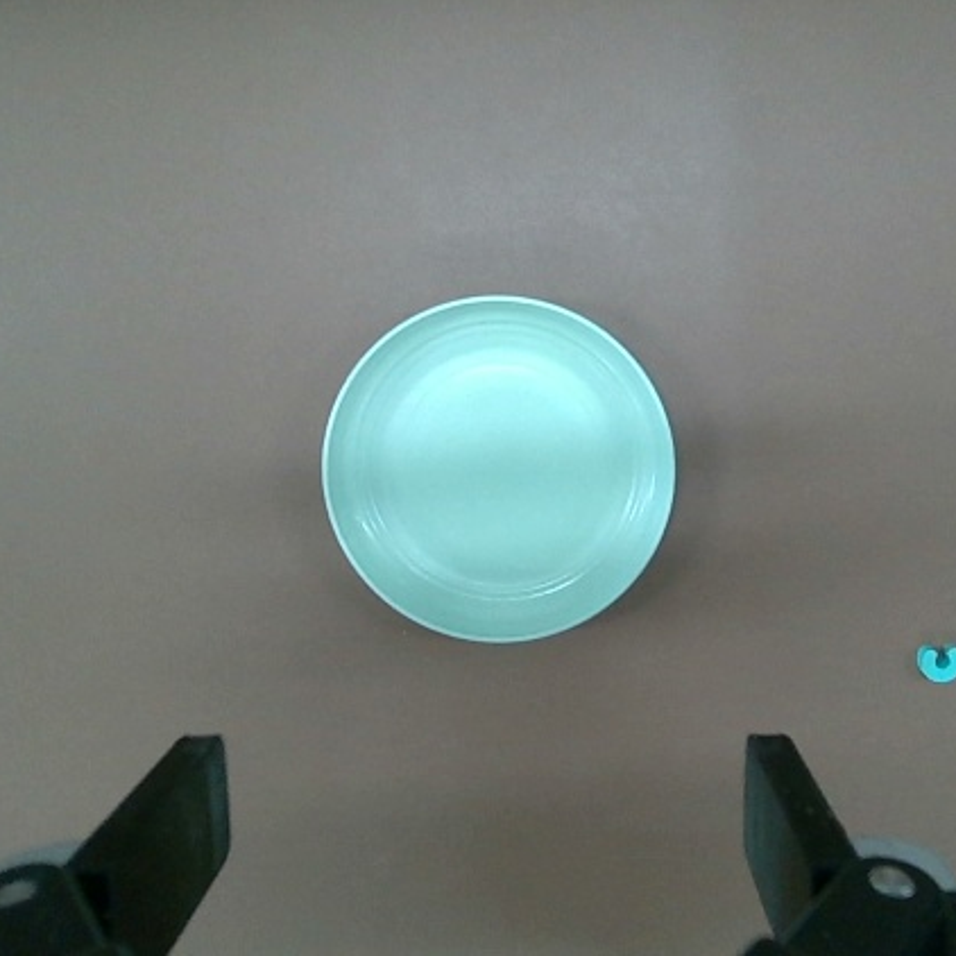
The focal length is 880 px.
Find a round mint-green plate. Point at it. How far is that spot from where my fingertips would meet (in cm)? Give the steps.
Where the fingertips would meet: pixel (488, 754), depth ≈ 16.4 cm
Round mint-green plate: pixel (499, 456), depth ≈ 51.4 cm
Ahead = object depth − fingertip depth = 51.4 − 16.4 = 35.0 cm
Right of the fingertips ≈ -1.6 cm
Down from the fingertips ≈ -4.2 cm
Straight-line distance = √(ahead² + right² + down²) = √(35.0² + (-1.6)² + (-4.2)²) = 35.3 cm
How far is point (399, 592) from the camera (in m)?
0.509
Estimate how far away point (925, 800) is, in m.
0.545
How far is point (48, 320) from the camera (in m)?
0.512
